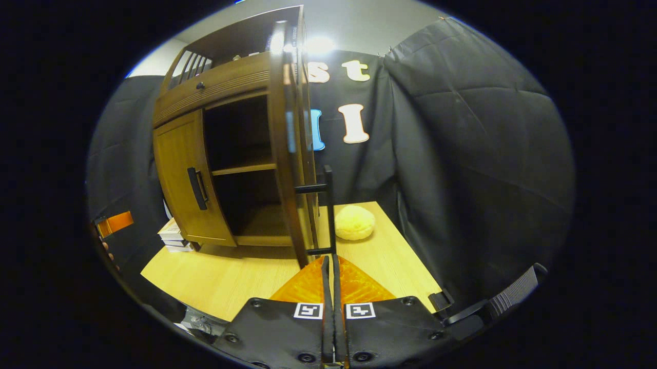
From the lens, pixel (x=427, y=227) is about 0.87 metres away.
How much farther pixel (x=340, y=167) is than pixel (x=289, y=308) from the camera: 1.04 metres.
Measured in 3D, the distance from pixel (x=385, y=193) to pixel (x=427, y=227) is 0.41 metres.
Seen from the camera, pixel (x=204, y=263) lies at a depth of 0.49 metres.
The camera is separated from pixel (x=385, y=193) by 1.13 metres.
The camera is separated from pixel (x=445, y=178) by 0.72 metres.
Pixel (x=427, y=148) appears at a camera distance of 0.79 metres.
